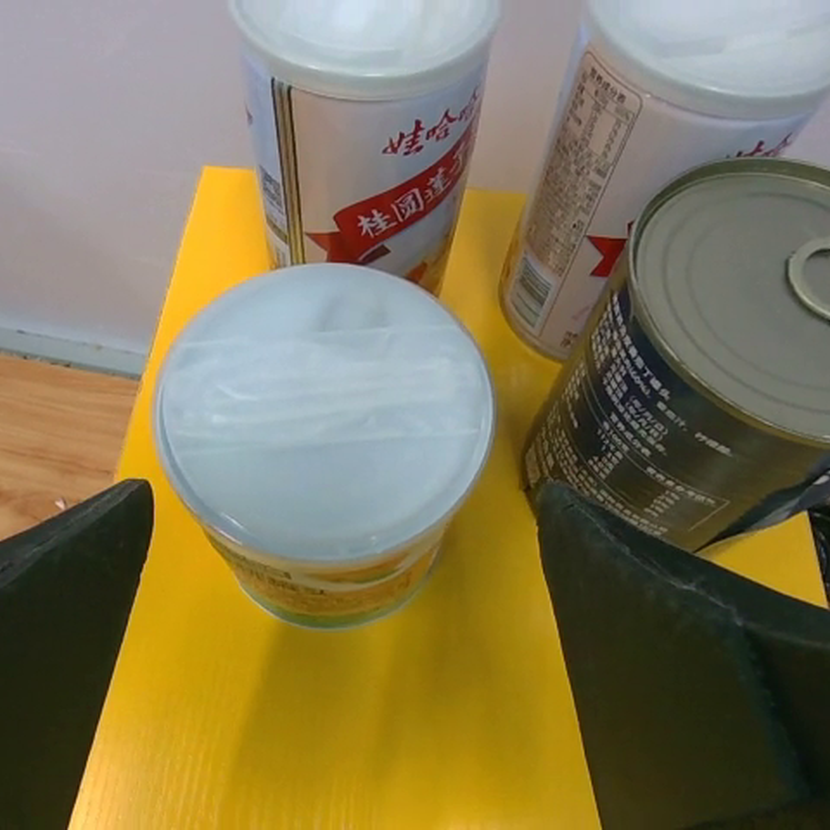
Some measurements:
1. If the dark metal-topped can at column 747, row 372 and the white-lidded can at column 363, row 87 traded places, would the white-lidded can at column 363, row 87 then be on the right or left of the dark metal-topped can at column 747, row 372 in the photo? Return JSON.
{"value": "right"}
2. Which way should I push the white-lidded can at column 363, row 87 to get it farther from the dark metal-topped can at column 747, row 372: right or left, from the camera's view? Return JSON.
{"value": "left"}
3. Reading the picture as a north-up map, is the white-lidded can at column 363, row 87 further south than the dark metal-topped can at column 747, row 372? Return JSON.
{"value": "no"}
